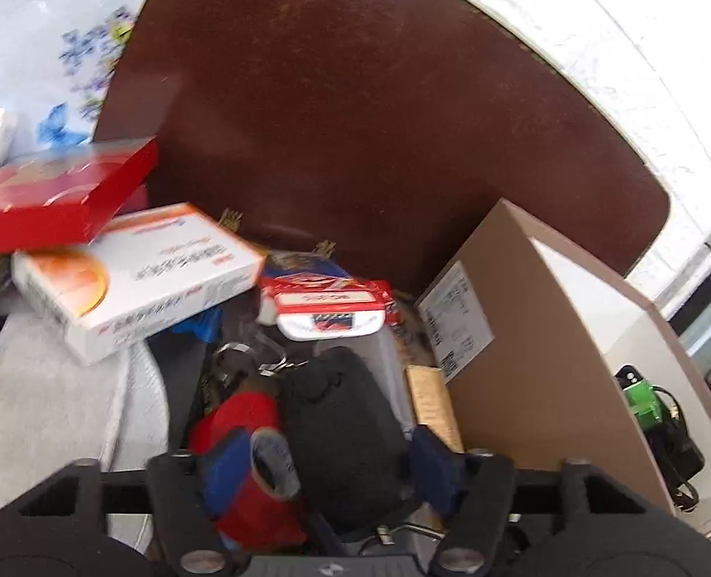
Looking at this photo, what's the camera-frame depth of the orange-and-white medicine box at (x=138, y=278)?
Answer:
16.3 centimeters
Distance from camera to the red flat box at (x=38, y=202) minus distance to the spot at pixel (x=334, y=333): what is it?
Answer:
-8.1 centimeters
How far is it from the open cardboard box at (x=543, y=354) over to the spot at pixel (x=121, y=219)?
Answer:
23.7 centimeters
